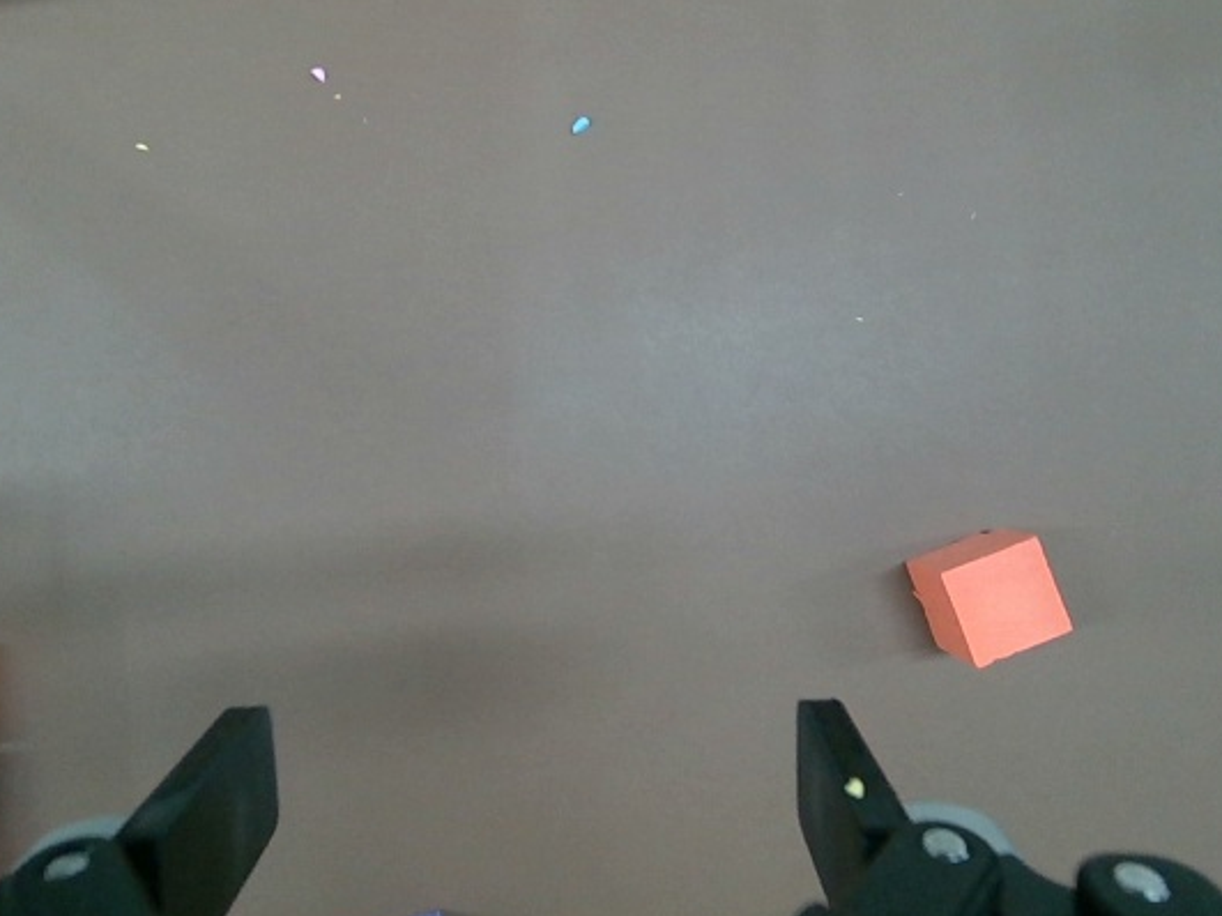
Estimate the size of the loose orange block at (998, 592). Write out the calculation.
Physical span ≈ 7.9 cm
Edges: (928, 620), (1052, 571)
Span in pixels = √((1052 - 928)² + (620 - 571)²) = 133 px
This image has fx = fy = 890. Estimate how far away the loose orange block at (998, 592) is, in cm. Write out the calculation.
Distance from the camera = focal length × physical span / span in pixels = 890 × 7.9 / 133 = 52.9 cm
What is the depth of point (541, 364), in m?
0.578
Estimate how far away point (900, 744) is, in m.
0.567
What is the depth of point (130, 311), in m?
0.578
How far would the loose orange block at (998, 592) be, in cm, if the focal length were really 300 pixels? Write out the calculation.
Distance from the camera = focal length × physical span / span in pixels = 300 × 7.9 / 133 = 17.8 cm
